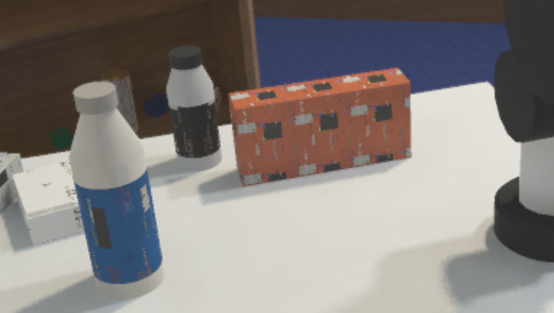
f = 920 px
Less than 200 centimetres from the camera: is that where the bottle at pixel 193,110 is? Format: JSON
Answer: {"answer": true}
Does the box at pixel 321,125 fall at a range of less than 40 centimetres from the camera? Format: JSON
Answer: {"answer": false}
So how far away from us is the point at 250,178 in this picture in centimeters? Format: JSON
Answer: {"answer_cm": 88.9}
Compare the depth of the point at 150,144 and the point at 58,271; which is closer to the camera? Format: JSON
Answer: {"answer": "point at 58,271"}
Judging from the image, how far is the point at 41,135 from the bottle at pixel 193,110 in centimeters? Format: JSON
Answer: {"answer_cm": 114.1}
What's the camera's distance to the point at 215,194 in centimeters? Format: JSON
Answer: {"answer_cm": 88.3}
